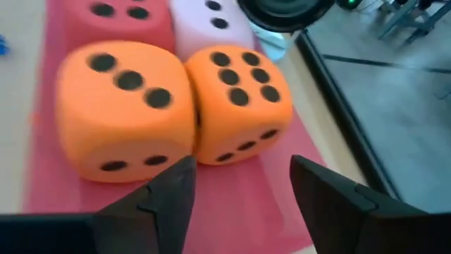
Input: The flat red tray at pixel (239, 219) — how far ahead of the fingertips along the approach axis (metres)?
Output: Estimated 0.06 metres.
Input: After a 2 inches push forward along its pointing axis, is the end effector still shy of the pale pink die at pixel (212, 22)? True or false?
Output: True.
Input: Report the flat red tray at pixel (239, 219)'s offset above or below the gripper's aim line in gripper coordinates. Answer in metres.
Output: The up/down offset of the flat red tray at pixel (239, 219) from the tool axis, in the gripper frame, is 0.09 metres down.
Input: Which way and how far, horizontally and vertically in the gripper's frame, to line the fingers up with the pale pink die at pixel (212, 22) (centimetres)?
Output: It's 2 centimetres to the left and 7 centimetres up in the gripper's frame.
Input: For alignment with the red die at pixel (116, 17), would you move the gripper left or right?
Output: Going by the photo, left.
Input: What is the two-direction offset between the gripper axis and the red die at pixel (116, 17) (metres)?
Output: The in-plane displacement from the gripper axis to the red die at pixel (116, 17) amounts to 0.09 metres to the left and 0.07 metres up.
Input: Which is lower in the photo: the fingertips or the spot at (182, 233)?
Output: The spot at (182, 233) is lower in the photo.
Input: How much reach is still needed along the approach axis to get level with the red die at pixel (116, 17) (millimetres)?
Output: That'd be 95 millimetres.
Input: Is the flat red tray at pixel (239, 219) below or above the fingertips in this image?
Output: The flat red tray at pixel (239, 219) appears below the fingertips in the image.
